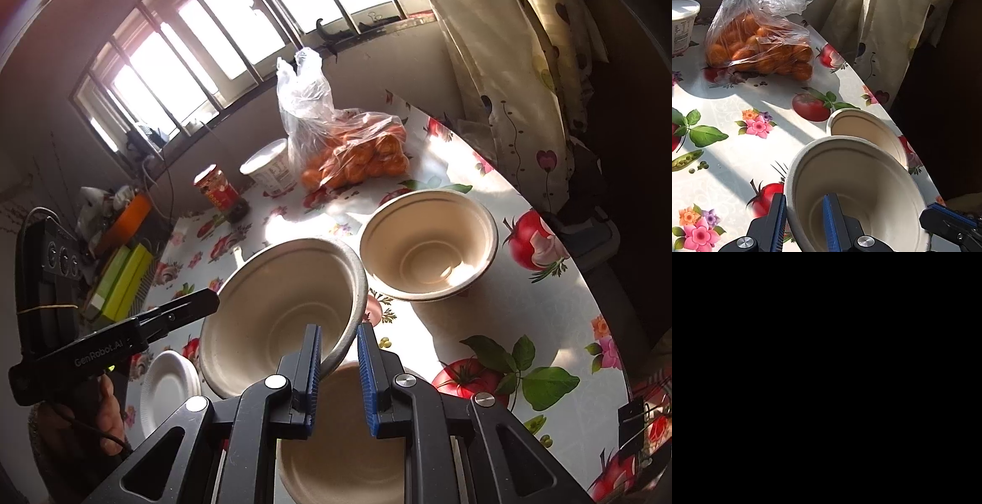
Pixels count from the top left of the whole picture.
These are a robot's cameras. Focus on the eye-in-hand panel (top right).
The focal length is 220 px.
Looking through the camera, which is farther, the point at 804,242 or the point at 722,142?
the point at 722,142

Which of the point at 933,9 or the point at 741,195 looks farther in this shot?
the point at 933,9

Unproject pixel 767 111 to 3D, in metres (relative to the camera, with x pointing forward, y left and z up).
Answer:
(0.328, 0.091, 0.023)

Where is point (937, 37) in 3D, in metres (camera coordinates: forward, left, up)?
(0.852, -0.506, 0.403)

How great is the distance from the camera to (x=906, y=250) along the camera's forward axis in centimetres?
15.1

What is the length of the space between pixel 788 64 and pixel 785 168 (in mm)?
199

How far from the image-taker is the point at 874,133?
342mm

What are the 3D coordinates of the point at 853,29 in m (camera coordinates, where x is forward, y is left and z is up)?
(0.698, -0.097, 0.326)

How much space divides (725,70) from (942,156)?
3.150ft

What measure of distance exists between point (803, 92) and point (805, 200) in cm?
26.8

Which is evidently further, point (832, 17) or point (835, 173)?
point (832, 17)

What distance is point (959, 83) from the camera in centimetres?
83.3

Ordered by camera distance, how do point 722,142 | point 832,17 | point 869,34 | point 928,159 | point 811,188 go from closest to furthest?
1. point 811,188
2. point 722,142
3. point 869,34
4. point 832,17
5. point 928,159

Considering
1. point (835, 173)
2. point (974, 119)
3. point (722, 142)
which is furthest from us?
point (974, 119)

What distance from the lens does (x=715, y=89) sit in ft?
1.04

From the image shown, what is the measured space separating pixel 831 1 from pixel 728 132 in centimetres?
62.2

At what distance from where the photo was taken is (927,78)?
0.94 m

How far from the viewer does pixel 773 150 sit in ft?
0.94

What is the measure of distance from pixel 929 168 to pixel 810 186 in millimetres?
985

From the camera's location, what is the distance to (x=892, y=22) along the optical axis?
0.51 meters

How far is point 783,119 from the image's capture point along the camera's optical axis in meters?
0.33

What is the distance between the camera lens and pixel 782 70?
0.39 meters
